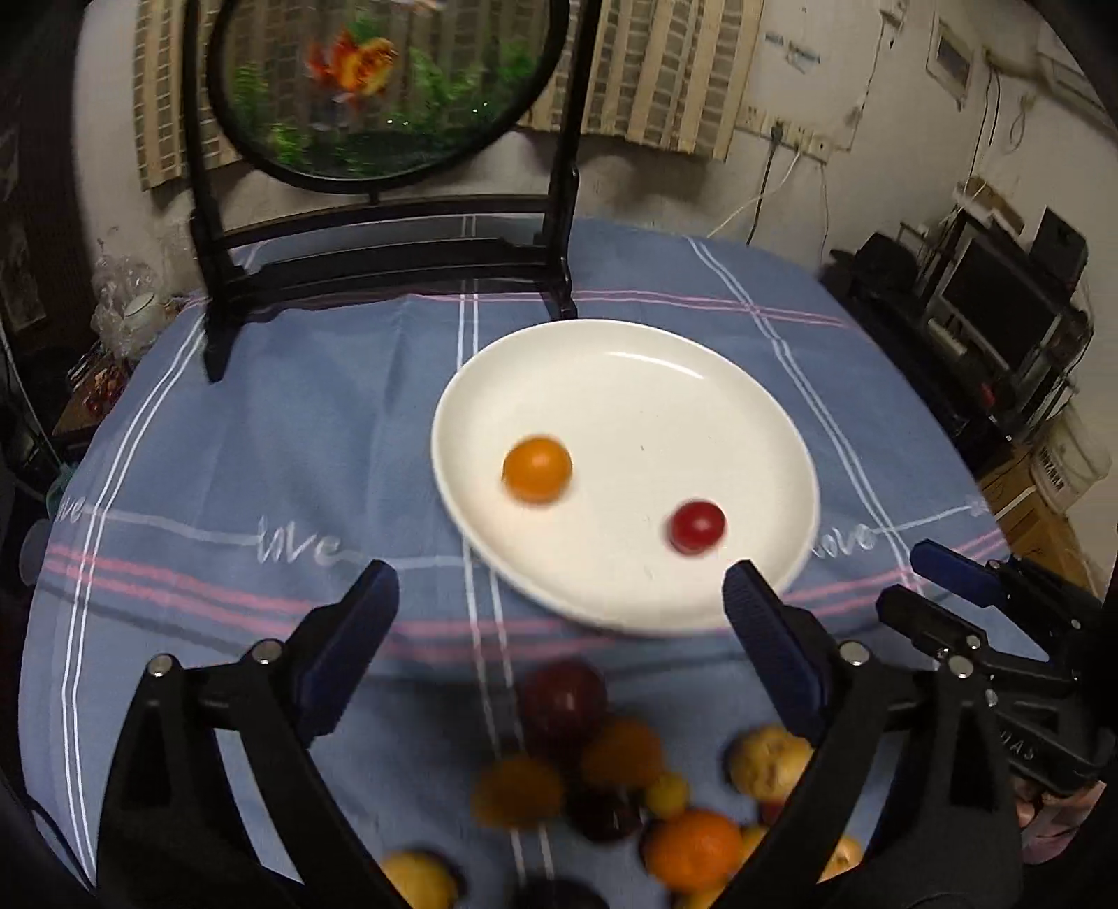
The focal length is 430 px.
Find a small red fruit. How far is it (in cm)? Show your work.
Pixel: (697, 525)
Edge pixels: (675, 549), (718, 506)
Span in the image = sqrt((718 - 675)^2 + (549 - 506)^2) = 61 px
True span: about 3.4 cm
Distance = focal length * true span / span in the image = 430 * 3.4 / 61 = 24.0 cm
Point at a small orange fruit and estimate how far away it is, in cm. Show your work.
Pixel: (536, 468)
Edge pixels: (530, 505), (544, 436)
Span in the image = sqrt((544 - 530)^2 + (505 - 436)^2) = 70 px
True span: about 4.0 cm
Distance = focal length * true span / span in the image = 430 * 4.0 / 70 = 24.6 cm
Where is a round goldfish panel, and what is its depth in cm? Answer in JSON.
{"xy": [392, 91], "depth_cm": 23.6}
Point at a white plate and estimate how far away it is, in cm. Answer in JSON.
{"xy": [629, 391], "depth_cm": 33.0}
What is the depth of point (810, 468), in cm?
26.4
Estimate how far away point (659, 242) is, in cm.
52.3
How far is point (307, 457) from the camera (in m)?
0.252
